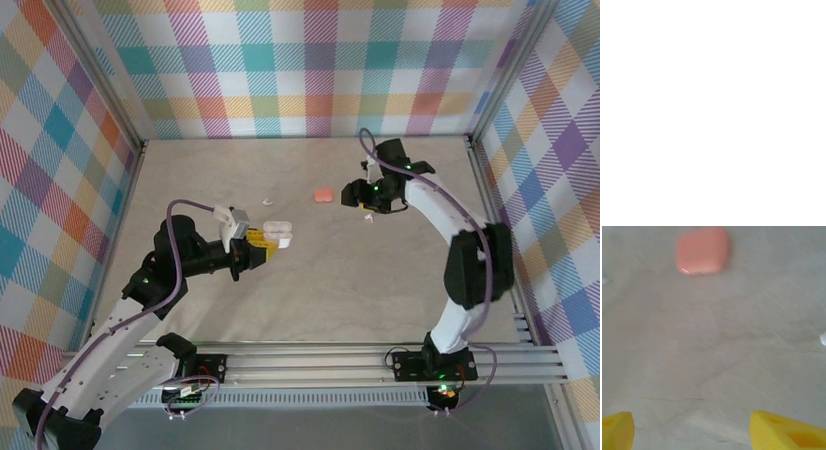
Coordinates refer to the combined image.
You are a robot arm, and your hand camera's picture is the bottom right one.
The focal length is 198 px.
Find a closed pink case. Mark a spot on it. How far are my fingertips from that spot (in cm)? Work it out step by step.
Where the fingertips would meet: at (690, 421), depth ~ 9.3 cm
Closed pink case: at (703, 250), depth ~ 20.4 cm
Forward = object depth - fingertip depth = 20.4 - 9.3 = 11.1 cm
Right of the fingertips ~ 1.5 cm
Down from the fingertips ~ -13.6 cm
Total distance = sqrt(forward**2 + right**2 + down**2) = sqrt(11.1**2 + 1.5**2 + (-13.6)**2) = 17.6 cm
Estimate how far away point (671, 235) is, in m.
0.244
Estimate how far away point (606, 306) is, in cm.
31.5
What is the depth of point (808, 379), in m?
0.185
